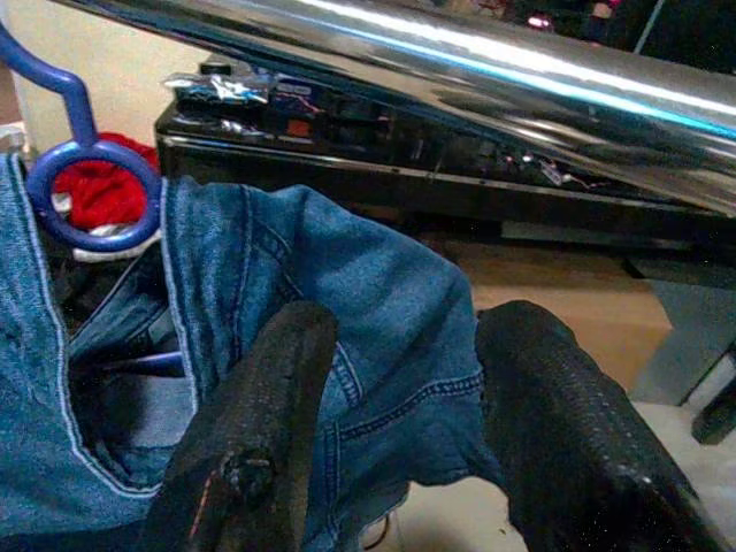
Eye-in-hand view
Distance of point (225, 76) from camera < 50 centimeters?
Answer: no
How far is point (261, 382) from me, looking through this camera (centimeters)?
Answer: 6.8 centimeters
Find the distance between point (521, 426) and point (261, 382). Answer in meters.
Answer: 0.041 meters
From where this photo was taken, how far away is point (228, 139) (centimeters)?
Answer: 65.6 centimeters
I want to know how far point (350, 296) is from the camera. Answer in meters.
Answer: 0.185 meters
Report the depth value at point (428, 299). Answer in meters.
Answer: 0.214 meters
